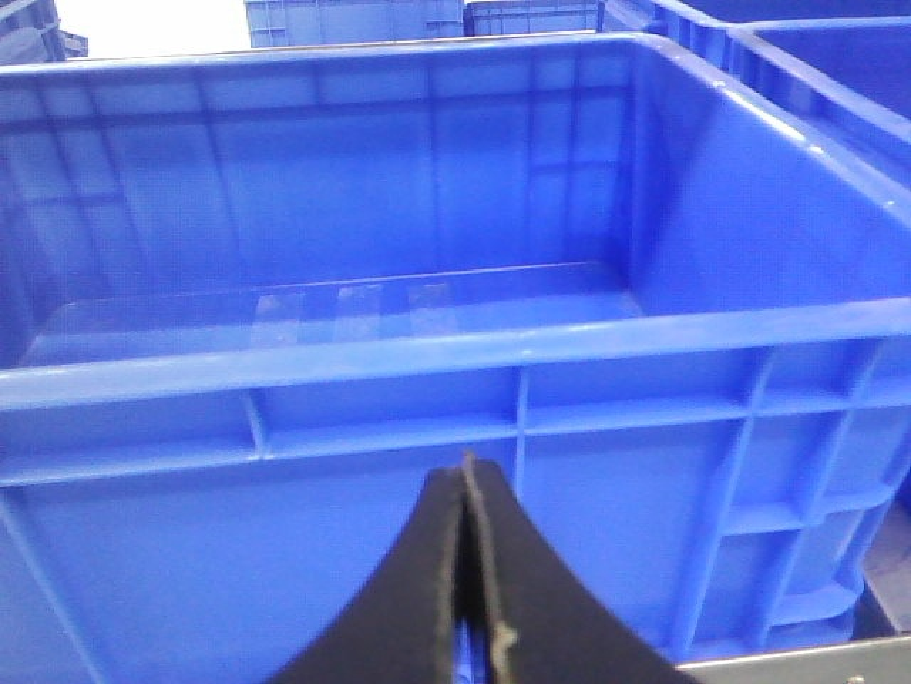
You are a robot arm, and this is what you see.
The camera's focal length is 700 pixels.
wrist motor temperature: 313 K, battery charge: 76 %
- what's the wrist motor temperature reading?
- 313 K
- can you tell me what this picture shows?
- an open blue plastic crate seen from a gripper camera, with more blue crates around it.
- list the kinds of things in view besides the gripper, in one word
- crates
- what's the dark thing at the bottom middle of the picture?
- the gripper's fingers
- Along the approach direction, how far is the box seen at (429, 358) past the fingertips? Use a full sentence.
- Along the tool axis, the box seen at (429, 358) sits beyond the tool tip by 6.0 cm.
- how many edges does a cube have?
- a cube has 12 edges.
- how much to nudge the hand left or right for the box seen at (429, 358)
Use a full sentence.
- Taken left-right from the claw, the box seen at (429, 358) is located 0.9 cm left.
